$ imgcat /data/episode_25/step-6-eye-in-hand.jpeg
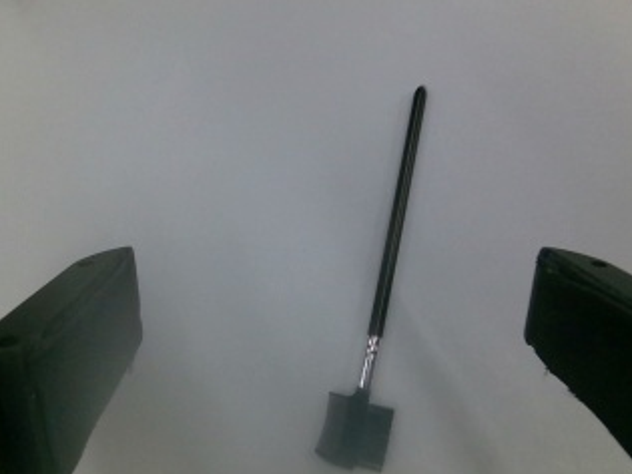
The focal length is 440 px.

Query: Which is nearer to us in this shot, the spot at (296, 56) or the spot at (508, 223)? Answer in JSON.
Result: {"result": "spot at (508, 223)"}
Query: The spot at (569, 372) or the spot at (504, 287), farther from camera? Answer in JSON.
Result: {"result": "spot at (504, 287)"}
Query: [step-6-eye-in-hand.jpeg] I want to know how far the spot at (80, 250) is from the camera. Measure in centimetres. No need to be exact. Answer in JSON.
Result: {"result_cm": 20}
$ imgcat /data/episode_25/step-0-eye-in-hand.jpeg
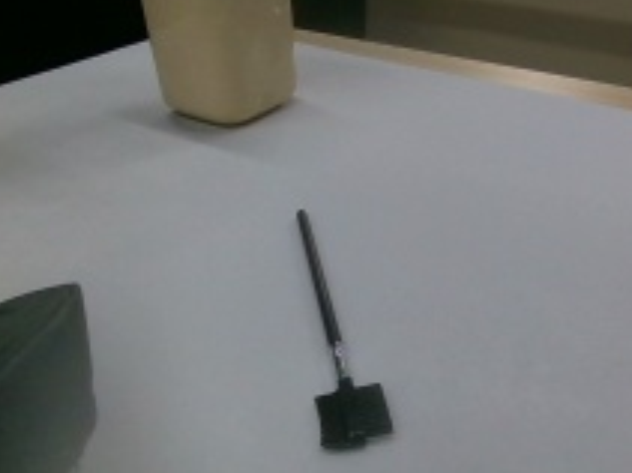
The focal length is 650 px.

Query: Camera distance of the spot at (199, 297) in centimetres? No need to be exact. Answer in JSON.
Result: {"result_cm": 30}
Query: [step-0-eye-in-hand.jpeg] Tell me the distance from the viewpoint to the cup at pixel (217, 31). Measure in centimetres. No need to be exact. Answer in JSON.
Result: {"result_cm": 43}
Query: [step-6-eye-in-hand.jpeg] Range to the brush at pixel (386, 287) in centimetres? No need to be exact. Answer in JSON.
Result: {"result_cm": 18}
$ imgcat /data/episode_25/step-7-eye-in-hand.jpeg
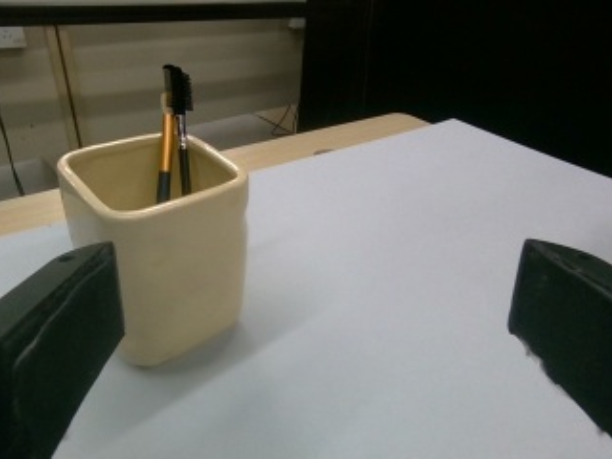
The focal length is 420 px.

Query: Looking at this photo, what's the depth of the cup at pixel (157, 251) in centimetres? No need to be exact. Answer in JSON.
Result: {"result_cm": 19}
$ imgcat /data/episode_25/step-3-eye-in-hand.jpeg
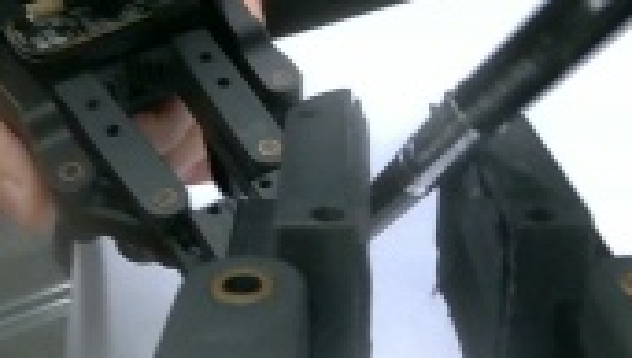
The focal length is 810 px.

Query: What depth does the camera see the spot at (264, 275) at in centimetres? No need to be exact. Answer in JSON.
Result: {"result_cm": 8}
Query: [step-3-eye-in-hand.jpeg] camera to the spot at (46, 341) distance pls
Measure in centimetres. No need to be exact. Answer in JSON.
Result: {"result_cm": 138}
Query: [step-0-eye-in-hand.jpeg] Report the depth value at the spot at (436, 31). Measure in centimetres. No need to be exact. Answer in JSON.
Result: {"result_cm": 173}
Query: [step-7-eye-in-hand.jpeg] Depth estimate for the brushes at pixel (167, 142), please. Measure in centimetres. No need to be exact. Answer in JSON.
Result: {"result_cm": 25}
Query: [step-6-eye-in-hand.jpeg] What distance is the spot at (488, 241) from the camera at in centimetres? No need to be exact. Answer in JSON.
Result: {"result_cm": 18}
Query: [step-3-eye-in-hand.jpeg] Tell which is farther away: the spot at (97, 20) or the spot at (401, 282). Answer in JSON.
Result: {"result": "spot at (401, 282)"}
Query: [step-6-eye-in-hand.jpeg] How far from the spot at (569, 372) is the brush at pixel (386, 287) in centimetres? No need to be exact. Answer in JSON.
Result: {"result_cm": 9}
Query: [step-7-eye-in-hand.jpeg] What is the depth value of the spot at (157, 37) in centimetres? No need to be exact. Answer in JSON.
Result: {"result_cm": 138}
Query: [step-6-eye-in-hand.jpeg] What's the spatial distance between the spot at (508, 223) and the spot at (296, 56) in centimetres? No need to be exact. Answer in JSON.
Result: {"result_cm": 13}
